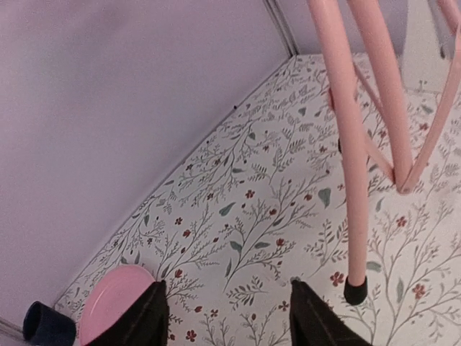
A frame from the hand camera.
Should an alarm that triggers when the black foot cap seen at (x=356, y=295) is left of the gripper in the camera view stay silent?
Yes.
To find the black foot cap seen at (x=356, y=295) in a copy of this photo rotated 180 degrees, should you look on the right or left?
Left.
